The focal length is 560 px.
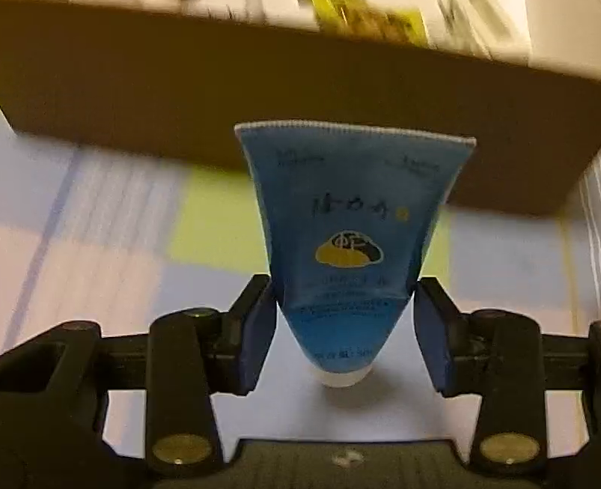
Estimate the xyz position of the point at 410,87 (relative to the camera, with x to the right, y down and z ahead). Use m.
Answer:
(0.046, -0.065, 0.225)

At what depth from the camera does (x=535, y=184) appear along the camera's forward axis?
270 mm

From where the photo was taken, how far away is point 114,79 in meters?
0.254

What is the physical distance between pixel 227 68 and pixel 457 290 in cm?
15.9

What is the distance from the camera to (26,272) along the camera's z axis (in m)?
0.279

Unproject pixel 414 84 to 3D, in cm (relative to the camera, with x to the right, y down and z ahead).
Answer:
(4.7, -6.6, 22.3)

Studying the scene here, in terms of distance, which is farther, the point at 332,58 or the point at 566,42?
the point at 566,42

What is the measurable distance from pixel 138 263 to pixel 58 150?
0.096 m

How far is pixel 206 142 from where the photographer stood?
290mm

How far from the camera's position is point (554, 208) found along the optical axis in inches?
11.32

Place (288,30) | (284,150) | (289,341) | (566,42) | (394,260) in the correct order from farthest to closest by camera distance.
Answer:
1. (566,42)
2. (289,341)
3. (288,30)
4. (394,260)
5. (284,150)

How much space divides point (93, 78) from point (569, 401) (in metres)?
0.287

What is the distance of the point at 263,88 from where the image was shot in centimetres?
24.2

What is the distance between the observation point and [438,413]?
0.251 m

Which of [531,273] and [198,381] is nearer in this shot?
[198,381]

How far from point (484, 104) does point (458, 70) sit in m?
0.024

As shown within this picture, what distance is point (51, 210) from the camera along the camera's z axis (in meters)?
0.298

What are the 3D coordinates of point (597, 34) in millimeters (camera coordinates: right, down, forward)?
(153, -104, 244)

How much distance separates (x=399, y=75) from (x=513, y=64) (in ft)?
0.155

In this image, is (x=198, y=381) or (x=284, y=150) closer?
(x=198, y=381)

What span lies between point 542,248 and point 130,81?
0.772ft

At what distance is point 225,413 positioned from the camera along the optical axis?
0.251 m

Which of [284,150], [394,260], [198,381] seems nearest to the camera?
[198,381]
